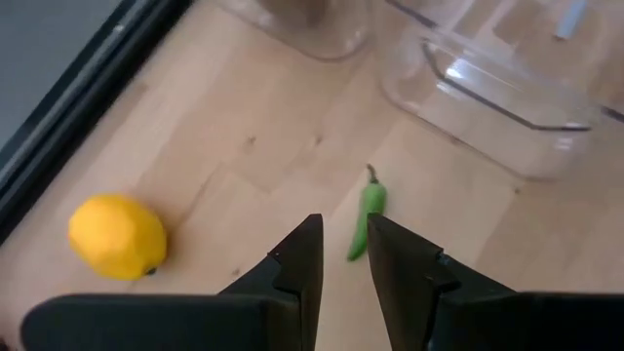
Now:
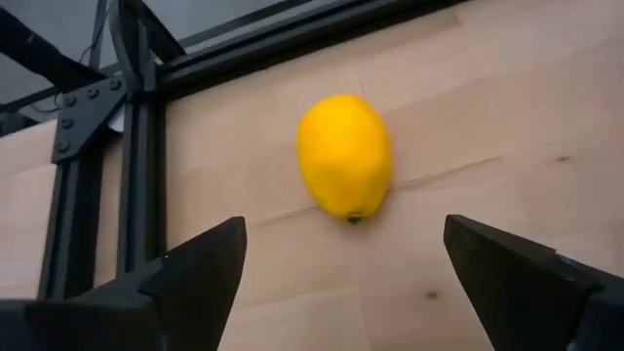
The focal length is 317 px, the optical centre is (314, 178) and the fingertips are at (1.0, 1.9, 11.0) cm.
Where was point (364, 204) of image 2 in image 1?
[147, 259]
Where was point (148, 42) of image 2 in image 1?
out of view
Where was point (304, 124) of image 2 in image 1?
[73, 235]
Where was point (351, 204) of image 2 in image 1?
[139, 266]
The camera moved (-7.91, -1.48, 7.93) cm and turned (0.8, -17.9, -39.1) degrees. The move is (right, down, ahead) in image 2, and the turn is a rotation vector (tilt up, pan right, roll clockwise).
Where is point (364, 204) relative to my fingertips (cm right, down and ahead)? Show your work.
Same point in image 1: (147, 259)
Lens distortion: small
Without the rotation = (147, 259) rotated by (-0.8, 17.9, 39.1) degrees = (240, 174)
Disparity in x = 240 − 364 = -124 px
Pixels from centre = 240 − 314 = -74 px
Depth = (focal length × move right − pixels from centre × move ahead) / disparity = (317 × (-7.91) − (-74) × 7.93) / (-124) = (-2507.47 − (-586.82)) / (-124) = -1920.65 / (-124) = 15.5 cm
Right of the camera = (x − centre x) × depth / focal length = (364 − 314) × 15.5 / 317 = 2.4 cm
Down from the camera = (y − centre y) × depth / focal length = (204 − 178) × 15.5 / 317 = 1.3 cm
Offset = (right, down, depth) − fingertips = (2.4, 1.3, 15.5) − (1.0, 1.9, 11.0) = (1.4, -0.6, 4.5) cm
Would closing now pinch that exact spot? no
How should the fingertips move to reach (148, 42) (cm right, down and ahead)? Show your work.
Same point in image 1: out of view, so can't triangulate
Estimated depth ≈ 24.6 cm
Right of the camera ≈ -13.1 cm
Down from the camera ≈ -10.7 cm
Offset = (right, down, depth) − fingertips = (-13.1, -10.7, 24.6) − (1.0, 1.9, 11.0) = (-14.1, -12.6, 13.6) cm
Would closing now pinch that exact spot? no
